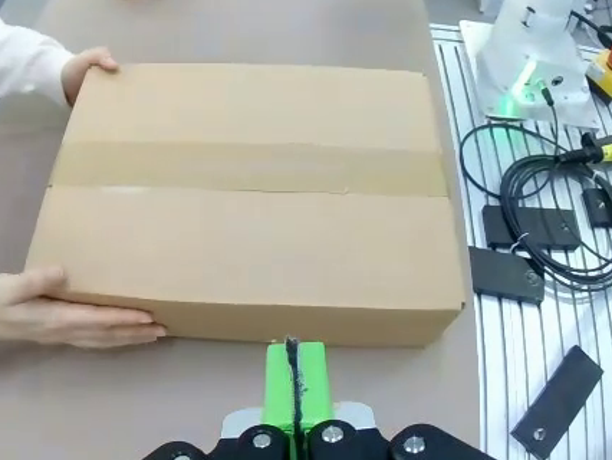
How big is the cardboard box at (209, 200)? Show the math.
Real span ≈ 36.1 cm
Opposite edges: (46, 194), (455, 210)
Span in the image = √((455 - 46)² + (210 - 194)²) = 409 px
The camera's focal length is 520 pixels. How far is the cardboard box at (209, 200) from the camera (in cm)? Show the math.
Depth = focal length · real span / span in the image = 520 · 36.1 / 409 = 45.9 cm
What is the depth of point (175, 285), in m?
0.40
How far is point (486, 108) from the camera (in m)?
0.77
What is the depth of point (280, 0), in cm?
70.8
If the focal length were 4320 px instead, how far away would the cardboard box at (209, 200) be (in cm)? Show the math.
Depth = focal length · real span / span in the image = 4320 · 36.1 / 409 = 381.3 cm
